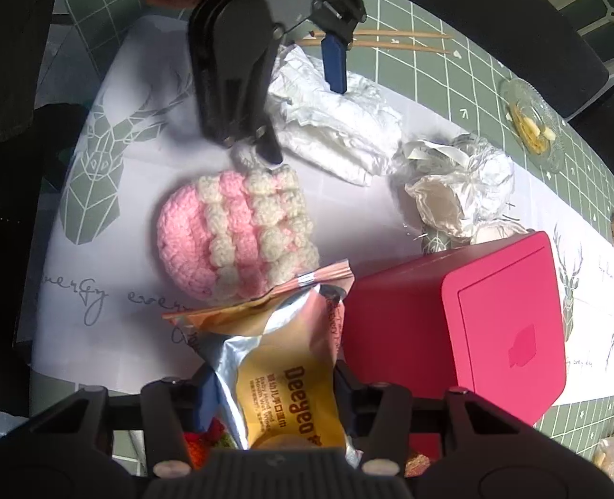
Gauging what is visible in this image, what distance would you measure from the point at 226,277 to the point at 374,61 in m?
0.258

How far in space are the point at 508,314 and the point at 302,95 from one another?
0.613 feet

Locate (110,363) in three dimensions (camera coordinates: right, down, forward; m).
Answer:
(-0.124, 0.071, 0.193)

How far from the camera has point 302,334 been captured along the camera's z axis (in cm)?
13.4

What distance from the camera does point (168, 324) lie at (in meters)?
0.212

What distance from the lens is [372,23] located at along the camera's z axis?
0.324 m

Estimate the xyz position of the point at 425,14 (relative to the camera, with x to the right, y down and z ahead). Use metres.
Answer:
(0.156, -0.301, 0.365)

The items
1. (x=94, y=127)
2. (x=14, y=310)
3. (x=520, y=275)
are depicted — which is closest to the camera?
(x=520, y=275)

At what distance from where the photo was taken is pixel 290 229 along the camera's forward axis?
0.218 meters

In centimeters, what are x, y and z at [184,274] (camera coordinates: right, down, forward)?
(-7.0, 1.4, 19.5)

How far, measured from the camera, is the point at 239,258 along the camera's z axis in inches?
8.16

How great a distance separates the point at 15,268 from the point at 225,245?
446mm

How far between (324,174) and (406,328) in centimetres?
13.9

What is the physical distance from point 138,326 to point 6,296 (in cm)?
40.1

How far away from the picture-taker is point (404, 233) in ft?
0.956

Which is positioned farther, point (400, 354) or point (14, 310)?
point (14, 310)

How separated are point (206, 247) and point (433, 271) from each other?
13.1 cm

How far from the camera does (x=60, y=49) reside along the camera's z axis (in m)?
0.856

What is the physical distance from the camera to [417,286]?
169 mm

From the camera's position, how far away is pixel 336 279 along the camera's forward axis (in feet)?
0.479

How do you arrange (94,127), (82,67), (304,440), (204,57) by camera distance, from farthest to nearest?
(82,67) > (94,127) > (204,57) > (304,440)

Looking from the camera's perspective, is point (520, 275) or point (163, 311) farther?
point (163, 311)

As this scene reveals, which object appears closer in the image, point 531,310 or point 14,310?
point 531,310
